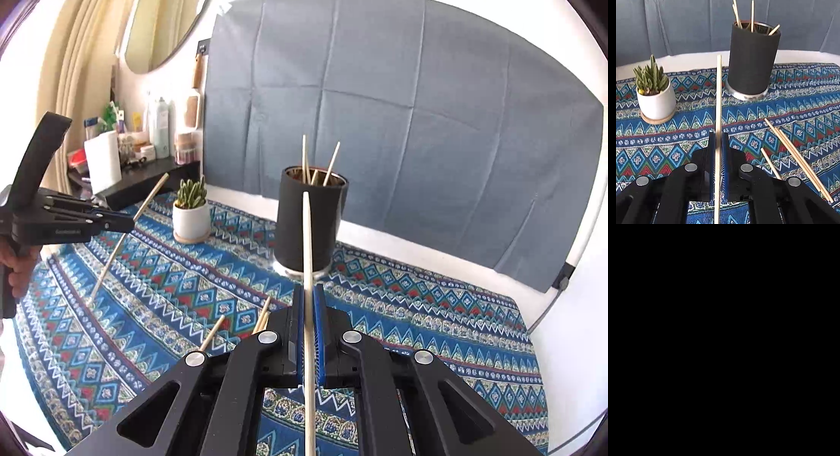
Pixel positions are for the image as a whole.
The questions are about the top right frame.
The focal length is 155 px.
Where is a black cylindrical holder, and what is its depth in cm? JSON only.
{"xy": [751, 60], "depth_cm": 30.5}
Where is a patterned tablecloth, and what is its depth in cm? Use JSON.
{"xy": [830, 111], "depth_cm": 34.7}
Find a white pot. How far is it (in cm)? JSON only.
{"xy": [654, 98], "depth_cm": 26.2}
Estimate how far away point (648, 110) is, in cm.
27.6
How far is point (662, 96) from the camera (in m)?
0.27
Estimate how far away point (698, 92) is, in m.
0.38
